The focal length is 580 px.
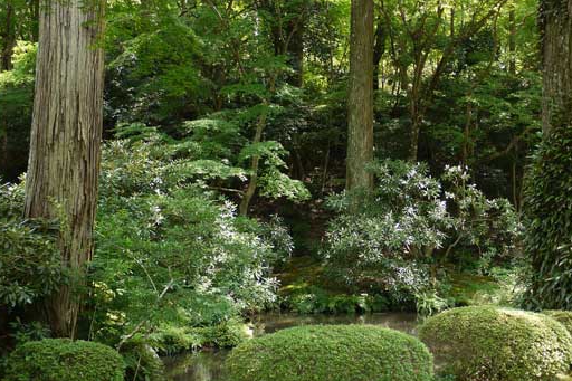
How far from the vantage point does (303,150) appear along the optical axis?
1888cm

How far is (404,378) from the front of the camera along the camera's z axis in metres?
4.32

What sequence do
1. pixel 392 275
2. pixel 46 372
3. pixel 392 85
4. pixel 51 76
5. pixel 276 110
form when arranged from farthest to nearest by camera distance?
pixel 392 85
pixel 276 110
pixel 392 275
pixel 51 76
pixel 46 372

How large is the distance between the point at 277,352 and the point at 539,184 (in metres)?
4.59

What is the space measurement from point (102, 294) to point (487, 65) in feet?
42.9

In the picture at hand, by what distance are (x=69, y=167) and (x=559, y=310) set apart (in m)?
5.73

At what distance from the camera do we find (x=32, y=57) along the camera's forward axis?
49.5 feet

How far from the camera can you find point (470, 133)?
1628cm

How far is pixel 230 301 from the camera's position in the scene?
7.32 meters

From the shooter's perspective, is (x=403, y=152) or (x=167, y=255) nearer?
(x=167, y=255)

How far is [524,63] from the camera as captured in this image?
17.2 m

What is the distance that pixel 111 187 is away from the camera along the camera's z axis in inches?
376

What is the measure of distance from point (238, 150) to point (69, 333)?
9.58 m

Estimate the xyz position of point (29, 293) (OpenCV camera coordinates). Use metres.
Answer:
(-2.31, 0.94, 5.54)

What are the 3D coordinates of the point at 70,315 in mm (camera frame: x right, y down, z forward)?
(-2271, 1342, 6430)

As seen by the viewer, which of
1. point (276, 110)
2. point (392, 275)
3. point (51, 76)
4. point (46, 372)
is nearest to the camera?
point (46, 372)

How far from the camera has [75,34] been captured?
6628 mm

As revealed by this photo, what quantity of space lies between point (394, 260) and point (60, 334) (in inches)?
284

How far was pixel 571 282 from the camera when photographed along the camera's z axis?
21.5 ft

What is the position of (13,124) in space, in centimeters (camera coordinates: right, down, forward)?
(-800, -192, 1844)

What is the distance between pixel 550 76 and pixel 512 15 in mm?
8191

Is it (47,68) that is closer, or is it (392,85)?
(47,68)

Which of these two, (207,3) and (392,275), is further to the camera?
(207,3)
